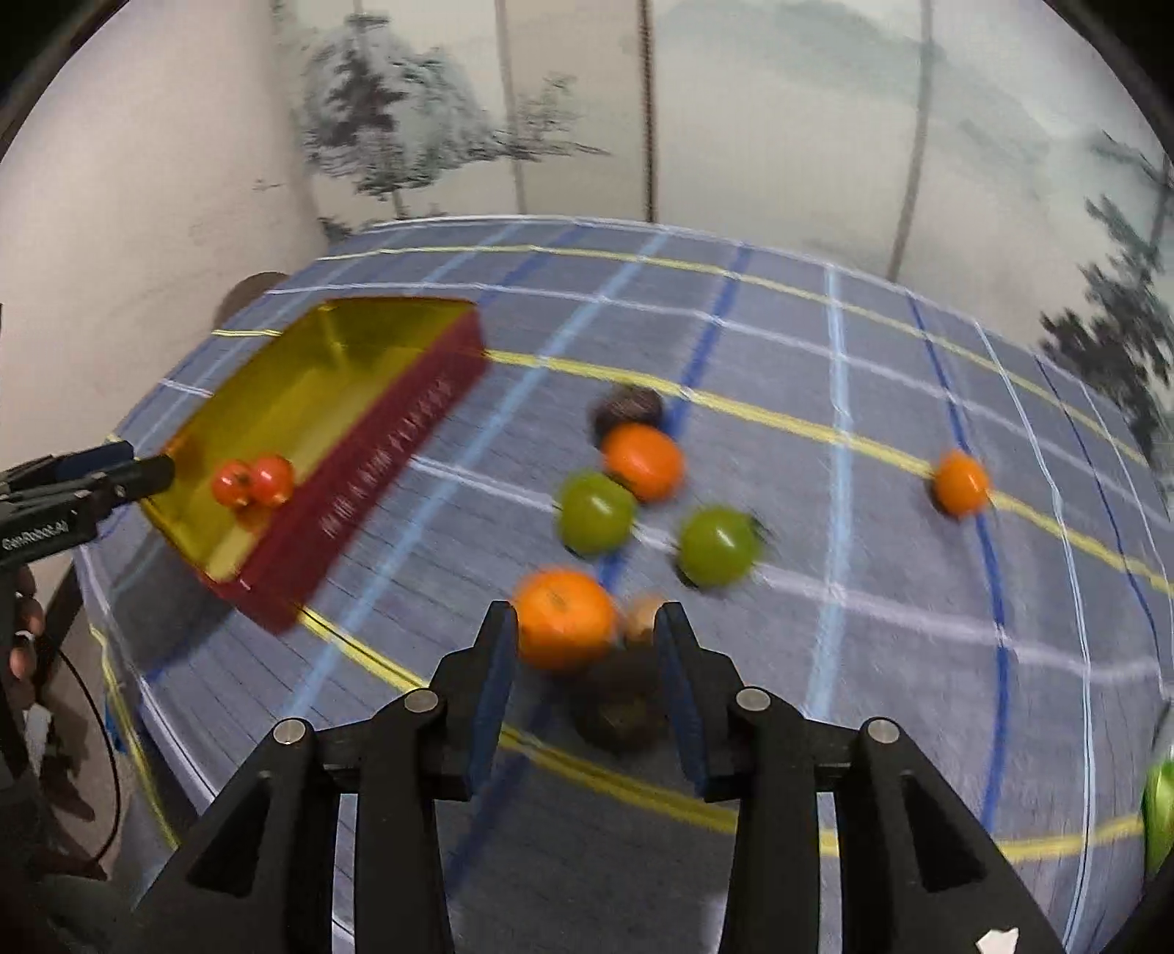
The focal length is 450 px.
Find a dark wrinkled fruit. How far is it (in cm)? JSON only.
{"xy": [625, 405], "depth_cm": 22.1}
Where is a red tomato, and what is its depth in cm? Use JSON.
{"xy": [234, 478], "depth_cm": 22.3}
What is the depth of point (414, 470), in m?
0.249
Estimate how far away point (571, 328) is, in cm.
33.5
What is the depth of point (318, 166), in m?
1.140
